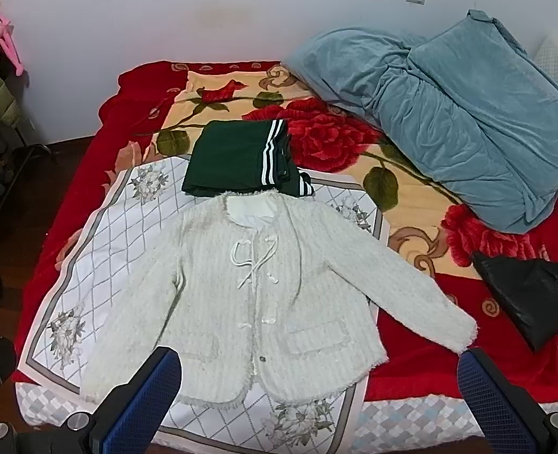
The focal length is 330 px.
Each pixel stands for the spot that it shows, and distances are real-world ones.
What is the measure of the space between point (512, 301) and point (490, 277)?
9.8 centimetres

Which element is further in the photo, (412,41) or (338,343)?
(412,41)

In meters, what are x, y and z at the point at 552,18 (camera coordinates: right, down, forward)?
(1.334, -1.142, 0.976)

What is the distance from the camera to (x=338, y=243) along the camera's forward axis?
0.873 metres

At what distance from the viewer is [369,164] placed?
1.062m

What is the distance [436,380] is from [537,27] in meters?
1.758

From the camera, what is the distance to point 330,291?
802 millimetres

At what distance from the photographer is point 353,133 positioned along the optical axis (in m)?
1.138

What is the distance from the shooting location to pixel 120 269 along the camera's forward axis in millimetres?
832

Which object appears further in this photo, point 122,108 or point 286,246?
point 122,108

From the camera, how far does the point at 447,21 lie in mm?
1188

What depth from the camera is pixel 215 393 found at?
0.650 meters

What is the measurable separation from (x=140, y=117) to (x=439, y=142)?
3.800 ft

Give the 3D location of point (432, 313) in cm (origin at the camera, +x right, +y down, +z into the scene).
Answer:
(39.1, 21.9, 75.3)

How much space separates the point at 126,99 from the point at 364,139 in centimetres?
105.7

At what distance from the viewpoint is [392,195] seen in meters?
0.986

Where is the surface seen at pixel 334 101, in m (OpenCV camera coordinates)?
(0.202, -0.485, 1.179)

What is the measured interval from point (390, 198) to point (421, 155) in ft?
0.639

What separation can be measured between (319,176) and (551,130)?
2.775ft

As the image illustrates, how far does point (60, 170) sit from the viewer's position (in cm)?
174.3

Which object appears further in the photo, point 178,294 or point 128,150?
point 128,150
